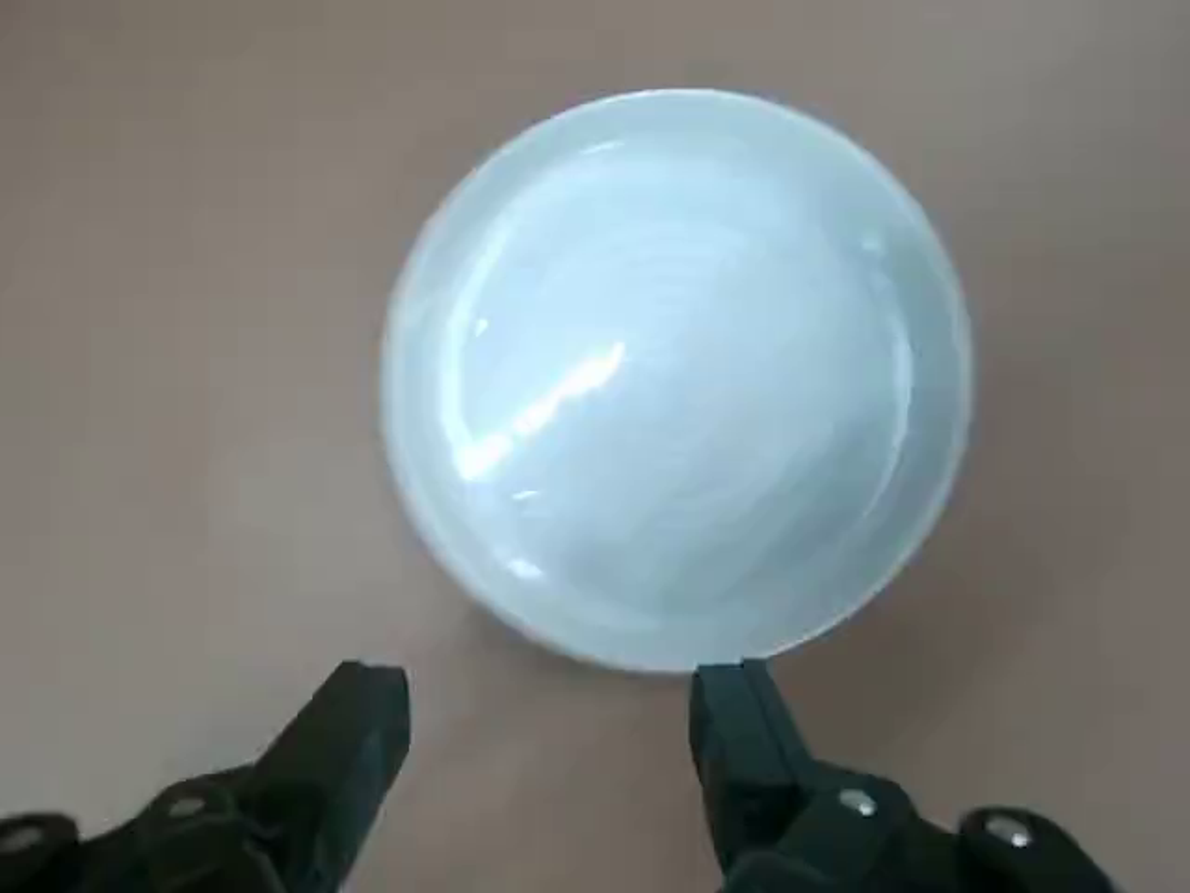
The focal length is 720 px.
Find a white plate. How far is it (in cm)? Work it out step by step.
Location: (679, 373)
Edge pixels: (382, 381), (973, 381)
Size in the image = 973 - 382 = 591 px
True size: about 19.3 cm
Depth = focal length * true size / size in the image = 720 * 19.3 / 591 = 23.5 cm
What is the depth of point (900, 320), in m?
0.24
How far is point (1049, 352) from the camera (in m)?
0.24
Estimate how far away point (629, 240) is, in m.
0.25
